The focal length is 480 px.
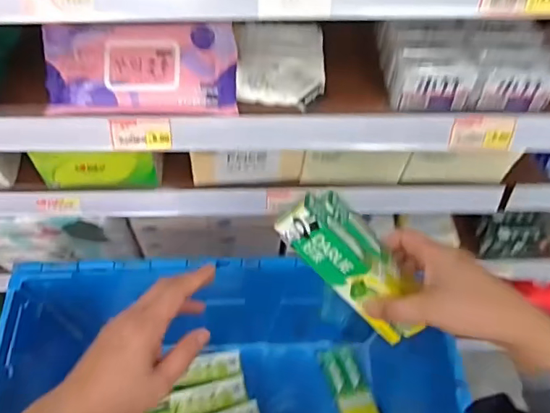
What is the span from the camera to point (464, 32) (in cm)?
56.4

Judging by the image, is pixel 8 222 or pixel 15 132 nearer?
pixel 15 132

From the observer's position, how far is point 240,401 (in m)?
0.754

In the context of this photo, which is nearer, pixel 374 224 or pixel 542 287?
pixel 374 224

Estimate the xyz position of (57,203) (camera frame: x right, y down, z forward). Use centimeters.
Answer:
(-32.1, -0.5, 68.8)

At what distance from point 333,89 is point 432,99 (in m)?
0.109

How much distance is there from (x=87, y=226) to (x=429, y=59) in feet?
1.780

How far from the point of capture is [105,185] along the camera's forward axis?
674mm

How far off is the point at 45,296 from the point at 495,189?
0.674 meters

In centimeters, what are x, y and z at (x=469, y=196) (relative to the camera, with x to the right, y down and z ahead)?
(28.5, -1.6, 74.5)

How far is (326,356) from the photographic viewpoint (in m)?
0.870

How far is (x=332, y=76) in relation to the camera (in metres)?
0.572

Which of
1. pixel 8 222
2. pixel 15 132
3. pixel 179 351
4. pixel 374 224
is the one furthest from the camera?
pixel 374 224

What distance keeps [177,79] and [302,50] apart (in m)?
0.162

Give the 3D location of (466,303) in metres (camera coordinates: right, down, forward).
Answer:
(0.141, 0.071, 0.379)

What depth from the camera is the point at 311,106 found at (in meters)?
0.555

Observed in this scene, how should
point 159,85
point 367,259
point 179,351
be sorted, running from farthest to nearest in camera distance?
point 159,85
point 367,259
point 179,351

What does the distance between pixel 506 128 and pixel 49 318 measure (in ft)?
2.203

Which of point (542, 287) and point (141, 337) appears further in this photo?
point (542, 287)

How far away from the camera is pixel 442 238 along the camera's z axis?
92.0 centimetres

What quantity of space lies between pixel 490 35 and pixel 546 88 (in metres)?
0.085

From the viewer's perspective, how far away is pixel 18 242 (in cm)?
77.3

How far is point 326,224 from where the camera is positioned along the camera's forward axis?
0.390m
